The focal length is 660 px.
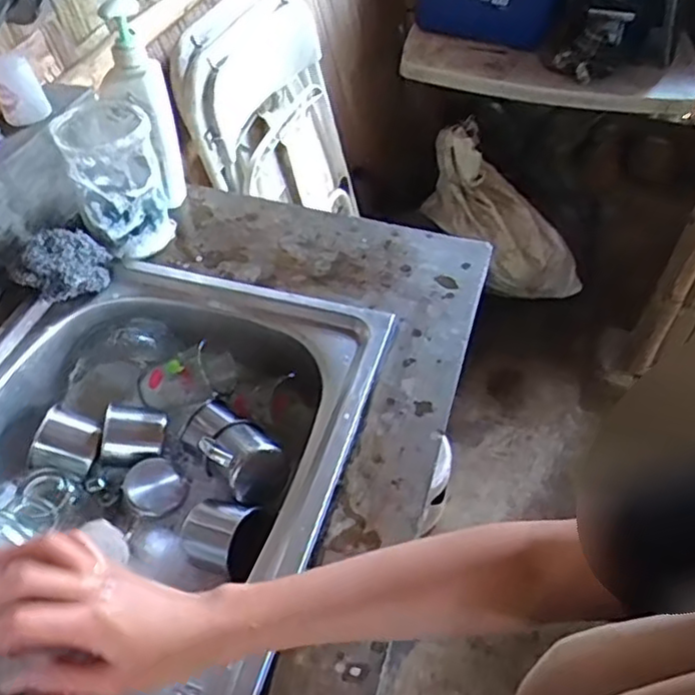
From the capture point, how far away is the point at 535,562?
0.39 m

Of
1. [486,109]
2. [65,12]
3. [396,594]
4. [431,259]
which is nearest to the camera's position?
[396,594]

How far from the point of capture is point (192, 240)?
83.7 cm

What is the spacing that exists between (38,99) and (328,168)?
27.12 inches

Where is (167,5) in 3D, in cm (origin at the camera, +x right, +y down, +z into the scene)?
(-29.2, -55.5, 107.5)

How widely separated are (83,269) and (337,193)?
0.75 m

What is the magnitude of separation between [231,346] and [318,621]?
413 millimetres

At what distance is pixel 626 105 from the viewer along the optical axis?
1638 mm

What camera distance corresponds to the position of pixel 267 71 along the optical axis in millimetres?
1328

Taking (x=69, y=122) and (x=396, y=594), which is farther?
(x=69, y=122)

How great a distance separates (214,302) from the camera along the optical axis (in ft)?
2.46

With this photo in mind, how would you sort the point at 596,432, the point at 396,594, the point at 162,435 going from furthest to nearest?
the point at 596,432
the point at 162,435
the point at 396,594

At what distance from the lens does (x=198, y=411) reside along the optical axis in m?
0.72

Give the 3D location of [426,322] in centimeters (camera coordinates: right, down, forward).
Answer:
(8.6, -2.7, 72.0)

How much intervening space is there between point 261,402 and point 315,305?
0.12 meters

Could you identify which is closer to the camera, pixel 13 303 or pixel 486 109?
pixel 13 303

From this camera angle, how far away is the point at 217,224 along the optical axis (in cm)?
84.3

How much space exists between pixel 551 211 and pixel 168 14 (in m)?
1.46

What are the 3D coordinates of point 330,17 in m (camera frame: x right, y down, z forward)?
(-0.043, -0.850, 1.706)

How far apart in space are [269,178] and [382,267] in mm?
463

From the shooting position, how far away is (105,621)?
1.171 feet

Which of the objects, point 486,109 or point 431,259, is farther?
point 486,109

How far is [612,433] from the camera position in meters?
1.69
